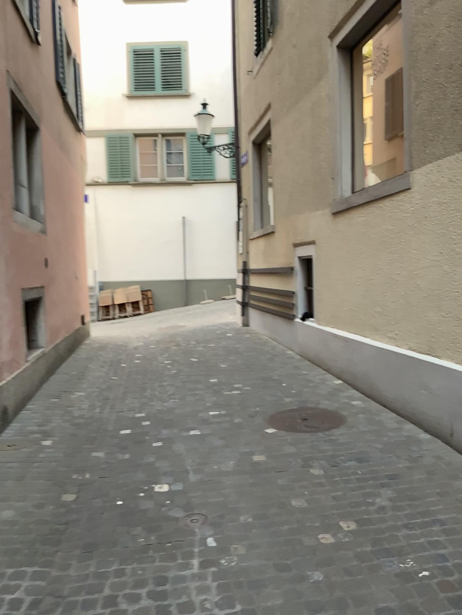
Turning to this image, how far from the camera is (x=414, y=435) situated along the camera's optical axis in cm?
410

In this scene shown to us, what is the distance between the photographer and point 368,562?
2.49 meters

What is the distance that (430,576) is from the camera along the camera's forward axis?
2357 mm

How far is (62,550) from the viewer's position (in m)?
2.71

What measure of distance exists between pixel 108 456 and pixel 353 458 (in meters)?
1.84

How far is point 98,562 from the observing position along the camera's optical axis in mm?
2590

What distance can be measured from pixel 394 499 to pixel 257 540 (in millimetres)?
901

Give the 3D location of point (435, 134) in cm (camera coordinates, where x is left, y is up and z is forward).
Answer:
(-156, 131, 395)

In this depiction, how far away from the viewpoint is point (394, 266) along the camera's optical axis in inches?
182

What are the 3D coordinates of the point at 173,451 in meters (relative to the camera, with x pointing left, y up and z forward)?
(0.46, -1.14, 4.02)

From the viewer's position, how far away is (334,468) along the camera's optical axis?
3545 mm

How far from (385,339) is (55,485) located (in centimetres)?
312

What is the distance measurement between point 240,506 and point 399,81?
12.8 ft

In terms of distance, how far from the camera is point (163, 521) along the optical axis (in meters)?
2.96

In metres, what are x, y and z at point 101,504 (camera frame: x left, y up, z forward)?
(0.81, -1.23, 3.19)

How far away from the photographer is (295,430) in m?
4.36
